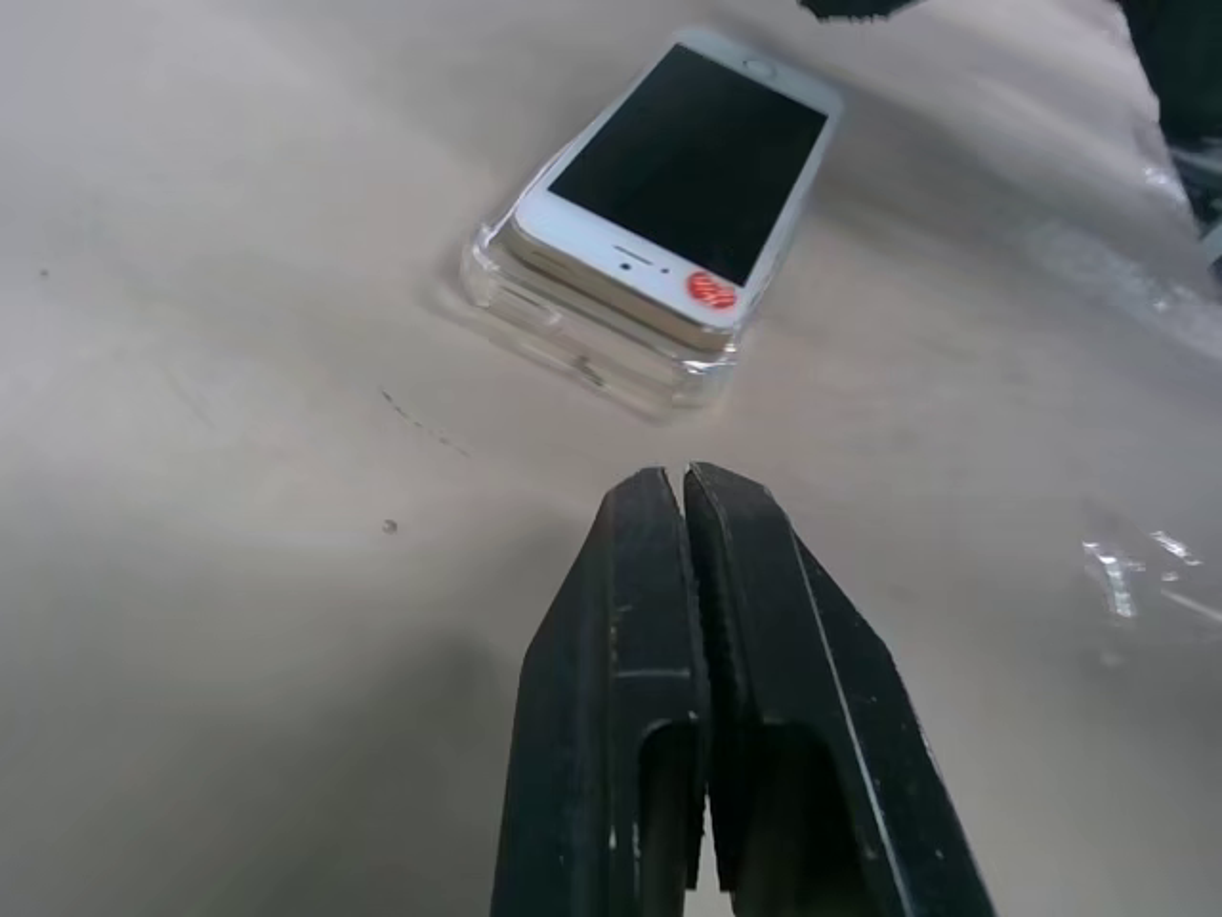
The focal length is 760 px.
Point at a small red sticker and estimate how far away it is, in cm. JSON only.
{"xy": [711, 291], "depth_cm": 15.4}
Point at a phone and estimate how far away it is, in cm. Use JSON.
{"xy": [663, 211], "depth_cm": 16.6}
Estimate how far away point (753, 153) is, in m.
0.189
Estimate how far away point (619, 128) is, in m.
0.179
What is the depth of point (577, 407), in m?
0.144
